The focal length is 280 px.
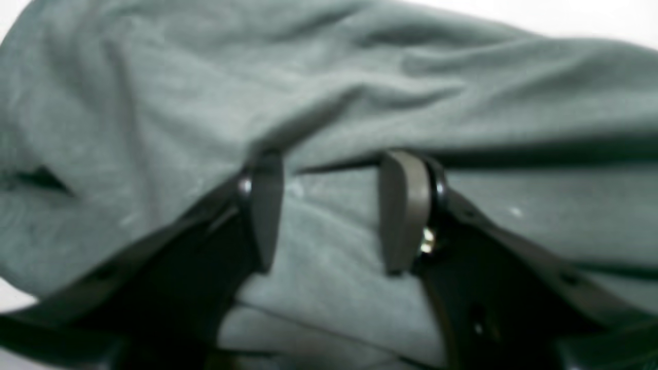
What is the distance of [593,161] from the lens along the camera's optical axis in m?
0.102

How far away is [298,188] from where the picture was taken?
0.356ft

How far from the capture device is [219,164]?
0.105 m

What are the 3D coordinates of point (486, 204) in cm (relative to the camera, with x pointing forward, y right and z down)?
(10.5, 5.7, 0.6)

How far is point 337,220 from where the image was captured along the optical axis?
0.105 m

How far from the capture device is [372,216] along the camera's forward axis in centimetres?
10.5

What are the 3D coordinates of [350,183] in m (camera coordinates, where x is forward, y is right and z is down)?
(0.108, 0.006, -0.002)

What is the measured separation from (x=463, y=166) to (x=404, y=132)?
0.086 ft

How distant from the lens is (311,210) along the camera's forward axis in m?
0.107

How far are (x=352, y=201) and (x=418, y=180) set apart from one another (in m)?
0.032

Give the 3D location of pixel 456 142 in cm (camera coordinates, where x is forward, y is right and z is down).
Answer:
(10.2, 4.4, -1.7)

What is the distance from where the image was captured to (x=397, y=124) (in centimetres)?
10.5

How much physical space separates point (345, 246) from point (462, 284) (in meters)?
0.041

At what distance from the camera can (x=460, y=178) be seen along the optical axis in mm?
107

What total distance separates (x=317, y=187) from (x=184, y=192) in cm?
4.9

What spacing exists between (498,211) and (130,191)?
0.142 m

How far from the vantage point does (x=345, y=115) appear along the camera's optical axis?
10.8 centimetres
